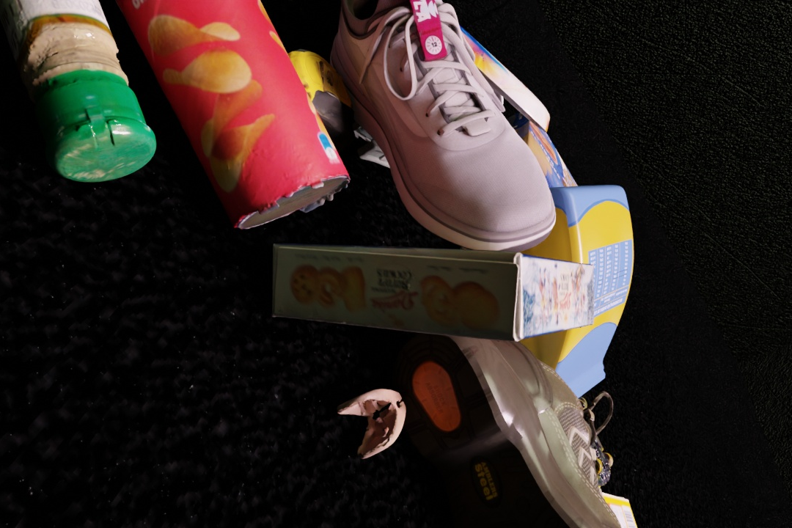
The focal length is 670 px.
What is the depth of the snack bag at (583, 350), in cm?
65.1
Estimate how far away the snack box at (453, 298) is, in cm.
39.3
